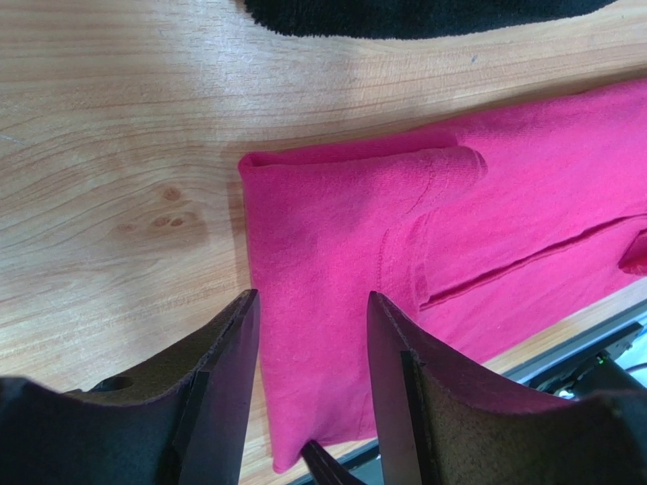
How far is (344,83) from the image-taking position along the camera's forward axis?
14.7cm

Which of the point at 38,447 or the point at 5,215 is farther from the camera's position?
the point at 5,215

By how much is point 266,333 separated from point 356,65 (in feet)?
0.394

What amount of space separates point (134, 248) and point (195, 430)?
94mm

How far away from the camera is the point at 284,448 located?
27.0cm

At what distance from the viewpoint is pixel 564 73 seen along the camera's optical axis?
200 mm

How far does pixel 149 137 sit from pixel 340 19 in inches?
2.51

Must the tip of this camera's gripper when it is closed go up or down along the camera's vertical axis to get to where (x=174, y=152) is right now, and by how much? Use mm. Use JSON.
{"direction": "up", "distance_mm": 48}

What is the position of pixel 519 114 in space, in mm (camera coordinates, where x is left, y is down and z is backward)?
(-85, -56, -191)

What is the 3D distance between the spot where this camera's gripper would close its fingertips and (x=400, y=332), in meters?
0.049

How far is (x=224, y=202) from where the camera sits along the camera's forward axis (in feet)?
0.502

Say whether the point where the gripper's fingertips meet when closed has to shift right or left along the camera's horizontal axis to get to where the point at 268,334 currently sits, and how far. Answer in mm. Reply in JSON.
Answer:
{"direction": "left", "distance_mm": 22}

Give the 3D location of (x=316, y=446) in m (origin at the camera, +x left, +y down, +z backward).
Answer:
(0.005, 0.135, -0.287)

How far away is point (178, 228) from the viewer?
15.0 cm

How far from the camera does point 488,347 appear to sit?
0.346 meters

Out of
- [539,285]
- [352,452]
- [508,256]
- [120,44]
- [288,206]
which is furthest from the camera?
[352,452]

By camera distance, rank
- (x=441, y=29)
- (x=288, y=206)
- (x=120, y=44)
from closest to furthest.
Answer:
(x=120, y=44) < (x=441, y=29) < (x=288, y=206)

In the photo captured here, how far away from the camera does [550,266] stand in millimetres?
311

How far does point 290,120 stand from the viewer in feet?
0.481

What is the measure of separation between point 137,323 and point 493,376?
134 mm

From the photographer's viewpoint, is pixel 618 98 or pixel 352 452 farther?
pixel 352 452

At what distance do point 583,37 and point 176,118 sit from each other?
0.177m

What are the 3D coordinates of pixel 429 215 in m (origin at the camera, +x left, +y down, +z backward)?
(-0.049, -0.012, -0.203)

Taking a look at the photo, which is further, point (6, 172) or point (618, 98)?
point (618, 98)

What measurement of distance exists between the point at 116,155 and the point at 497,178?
0.166 metres

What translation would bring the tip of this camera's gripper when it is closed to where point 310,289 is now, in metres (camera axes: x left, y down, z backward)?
(0.002, 0.000, -0.045)

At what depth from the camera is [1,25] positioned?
0.096 metres
